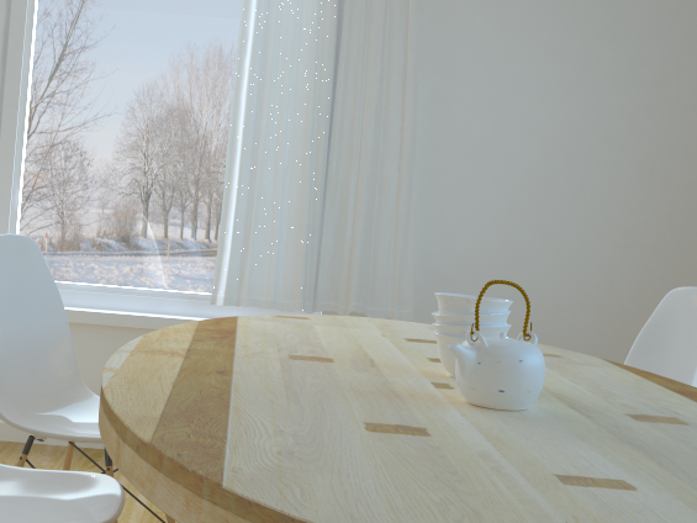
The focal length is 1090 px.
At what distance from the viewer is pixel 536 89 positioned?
441cm

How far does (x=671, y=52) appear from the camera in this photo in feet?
14.6

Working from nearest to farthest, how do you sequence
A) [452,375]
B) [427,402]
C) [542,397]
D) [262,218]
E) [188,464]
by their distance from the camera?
[188,464] → [427,402] → [542,397] → [452,375] → [262,218]

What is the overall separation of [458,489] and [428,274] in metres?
3.13

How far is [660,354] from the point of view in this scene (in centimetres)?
307

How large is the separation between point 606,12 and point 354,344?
8.04ft

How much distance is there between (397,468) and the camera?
4.50 feet

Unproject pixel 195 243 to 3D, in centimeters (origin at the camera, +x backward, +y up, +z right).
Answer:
(-441, 7, -62)

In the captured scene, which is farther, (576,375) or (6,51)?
(6,51)

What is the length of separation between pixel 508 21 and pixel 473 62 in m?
0.22

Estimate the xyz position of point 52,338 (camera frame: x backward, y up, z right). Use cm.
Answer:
(-282, -20, -78)

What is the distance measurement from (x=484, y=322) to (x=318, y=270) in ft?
7.19

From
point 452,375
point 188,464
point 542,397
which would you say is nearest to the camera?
point 188,464

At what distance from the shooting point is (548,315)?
4.46m

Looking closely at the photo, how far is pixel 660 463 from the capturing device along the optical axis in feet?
5.11

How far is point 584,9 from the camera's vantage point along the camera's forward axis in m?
4.41

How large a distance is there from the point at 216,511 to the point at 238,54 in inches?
129

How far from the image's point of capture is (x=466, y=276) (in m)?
4.42

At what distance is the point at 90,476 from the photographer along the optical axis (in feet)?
6.98

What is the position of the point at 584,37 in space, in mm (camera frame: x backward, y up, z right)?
(-4412, 895, 935)

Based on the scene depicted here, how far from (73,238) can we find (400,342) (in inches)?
84.0

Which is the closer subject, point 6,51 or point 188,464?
point 188,464

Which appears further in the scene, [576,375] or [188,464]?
[576,375]
